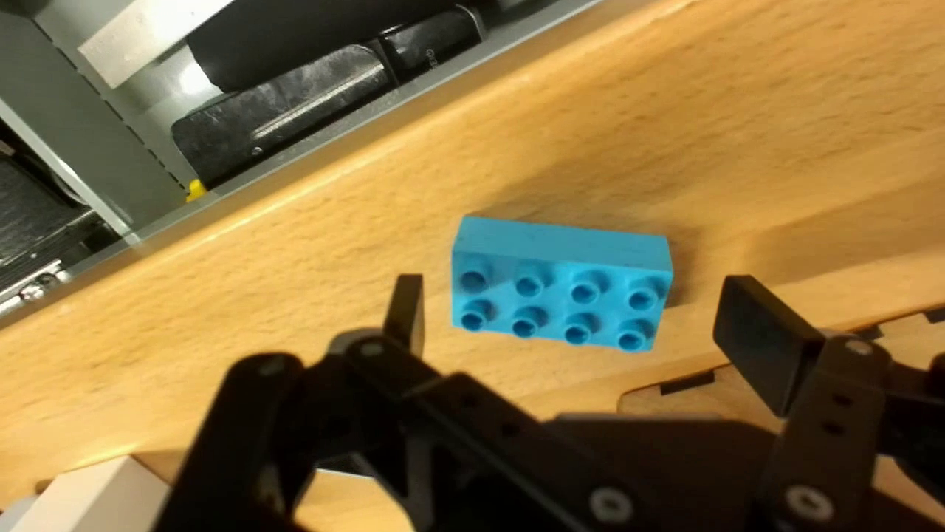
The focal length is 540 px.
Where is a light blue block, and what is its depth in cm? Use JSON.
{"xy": [562, 283], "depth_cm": 16.4}
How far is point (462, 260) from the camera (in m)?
0.165
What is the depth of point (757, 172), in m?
0.155
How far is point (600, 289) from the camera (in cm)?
16.0
